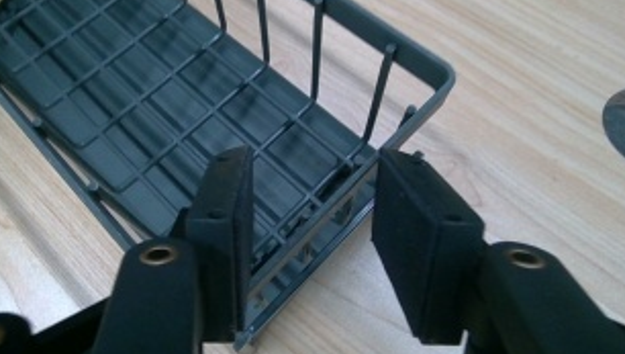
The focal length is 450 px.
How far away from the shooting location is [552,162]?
0.222 metres

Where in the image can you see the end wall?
(327,211)

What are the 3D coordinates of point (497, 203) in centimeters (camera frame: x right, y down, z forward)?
(8.5, 1.2, 21.3)

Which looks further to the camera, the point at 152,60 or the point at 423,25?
the point at 423,25

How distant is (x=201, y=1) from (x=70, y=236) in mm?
152

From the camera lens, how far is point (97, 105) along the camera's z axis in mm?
208

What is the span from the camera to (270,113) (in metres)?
0.209

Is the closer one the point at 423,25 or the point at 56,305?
the point at 56,305

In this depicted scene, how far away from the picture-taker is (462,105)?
23.3 centimetres

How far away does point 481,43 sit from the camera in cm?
24.8

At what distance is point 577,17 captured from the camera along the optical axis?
25.7 cm

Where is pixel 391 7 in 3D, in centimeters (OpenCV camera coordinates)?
(4.5, -9.8, 25.8)

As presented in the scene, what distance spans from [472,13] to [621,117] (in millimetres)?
94

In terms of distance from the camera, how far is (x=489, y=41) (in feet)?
0.818

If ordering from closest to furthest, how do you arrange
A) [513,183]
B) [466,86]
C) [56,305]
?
1. [56,305]
2. [513,183]
3. [466,86]

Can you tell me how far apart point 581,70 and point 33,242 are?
289 millimetres

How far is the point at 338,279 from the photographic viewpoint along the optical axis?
0.648 feet

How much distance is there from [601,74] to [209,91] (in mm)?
204
